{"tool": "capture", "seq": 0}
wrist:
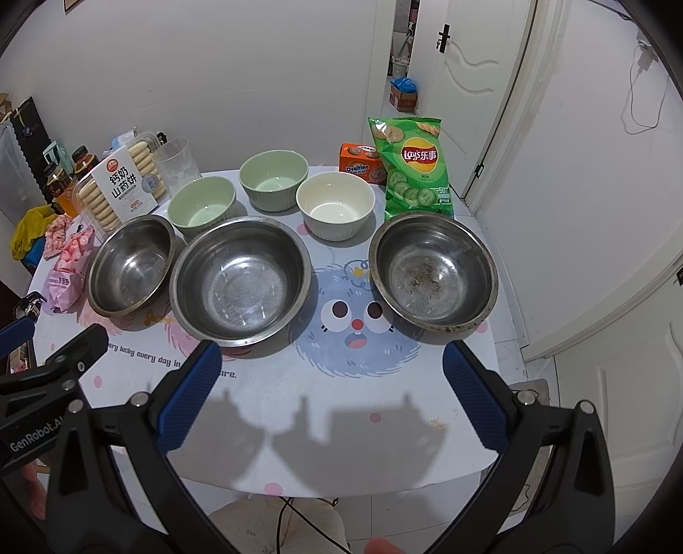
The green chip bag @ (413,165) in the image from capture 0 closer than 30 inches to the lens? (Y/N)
Y
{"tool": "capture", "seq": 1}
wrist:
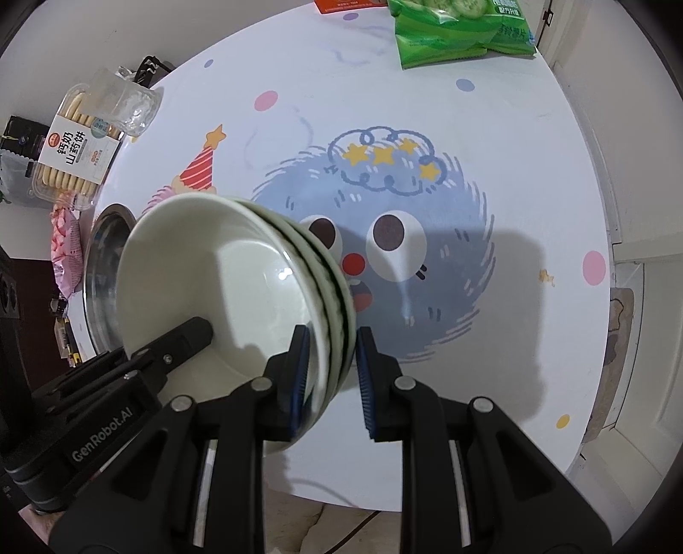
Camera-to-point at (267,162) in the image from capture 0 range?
16.9 inches from the camera.
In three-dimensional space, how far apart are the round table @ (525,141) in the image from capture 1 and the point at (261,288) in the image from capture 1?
The distance is about 7.9 inches.
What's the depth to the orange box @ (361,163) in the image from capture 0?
Somewhere near 16.9 inches.
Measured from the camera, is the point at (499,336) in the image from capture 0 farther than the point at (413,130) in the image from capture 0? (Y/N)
Y
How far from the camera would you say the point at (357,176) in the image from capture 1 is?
It's about 6.6 inches away.
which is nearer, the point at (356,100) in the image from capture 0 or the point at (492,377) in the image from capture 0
the point at (492,377) in the image from capture 0
